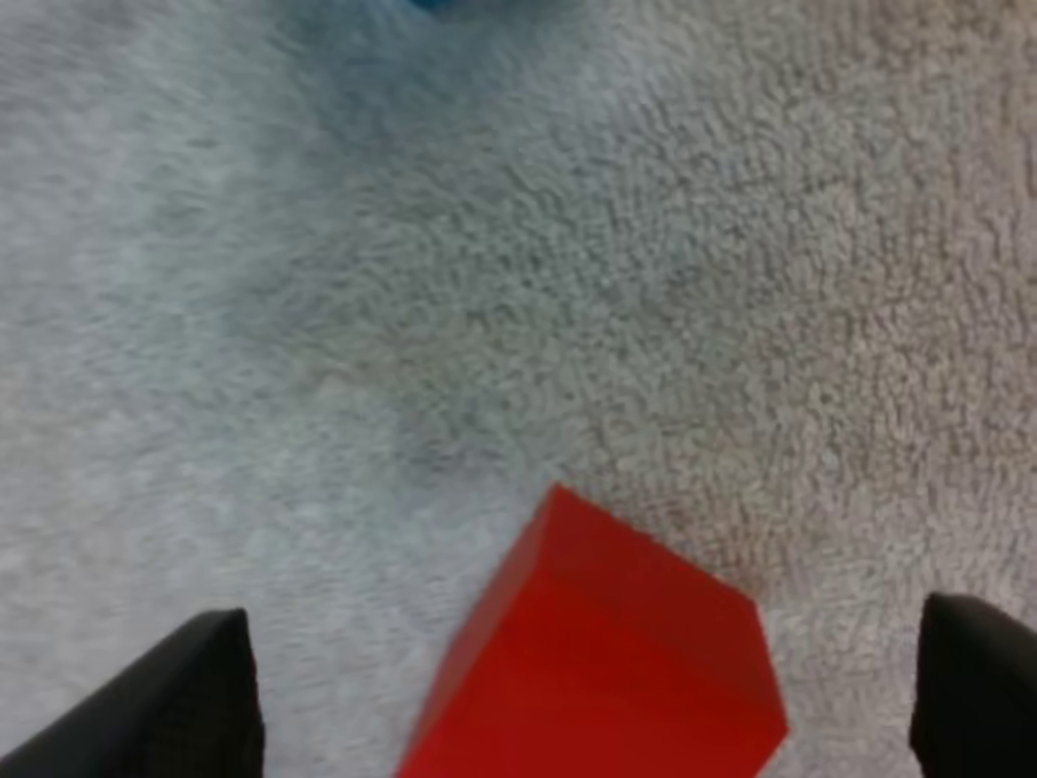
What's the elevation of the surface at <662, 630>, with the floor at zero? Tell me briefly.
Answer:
It's 3.2 cm up.
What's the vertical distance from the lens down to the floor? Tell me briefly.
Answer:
The camera is at 15.5 cm.
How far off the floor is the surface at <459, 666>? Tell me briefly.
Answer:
Its height is 3.5 cm.
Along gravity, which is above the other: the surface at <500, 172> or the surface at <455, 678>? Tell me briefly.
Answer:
The surface at <455, 678> is higher.
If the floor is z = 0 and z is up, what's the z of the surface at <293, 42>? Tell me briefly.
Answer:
Its height is 0.0 cm.
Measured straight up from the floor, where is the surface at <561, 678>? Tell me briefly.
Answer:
It's 3.9 cm up.
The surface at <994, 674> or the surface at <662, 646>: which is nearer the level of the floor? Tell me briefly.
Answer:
It's the surface at <662, 646>.
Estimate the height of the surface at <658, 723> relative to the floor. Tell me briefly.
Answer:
It's 4.0 cm up.
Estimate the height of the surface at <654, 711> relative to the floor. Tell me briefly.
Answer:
Its height is 4.0 cm.
